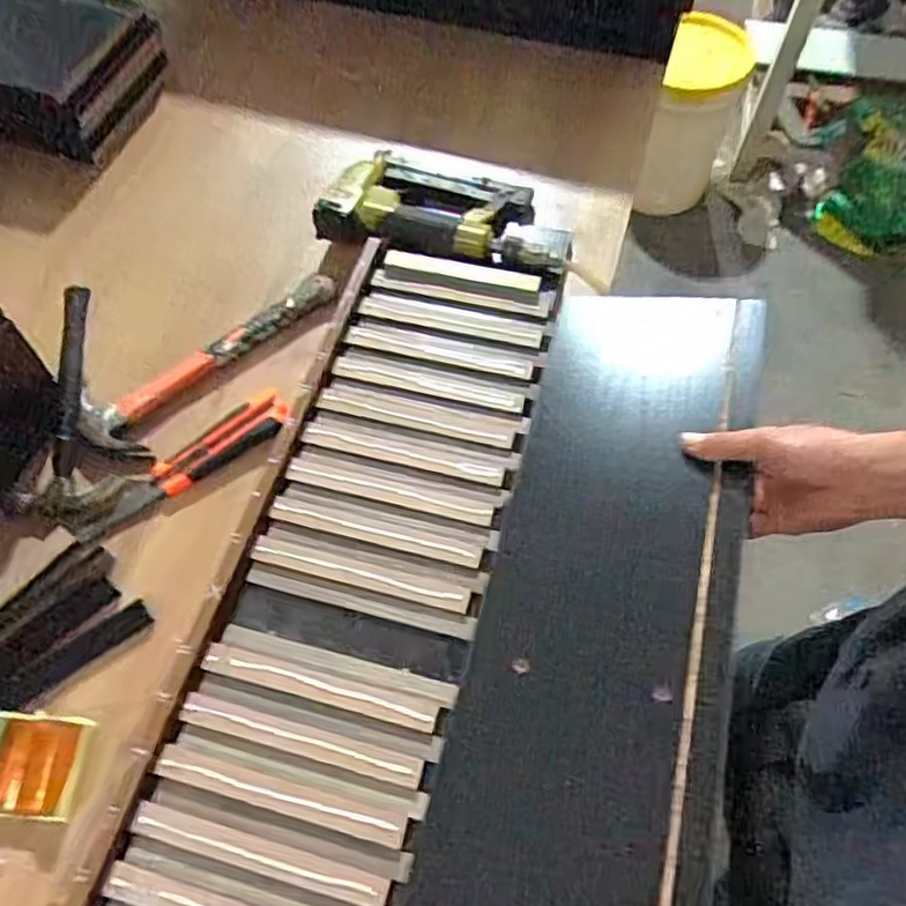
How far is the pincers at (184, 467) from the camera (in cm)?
63.6
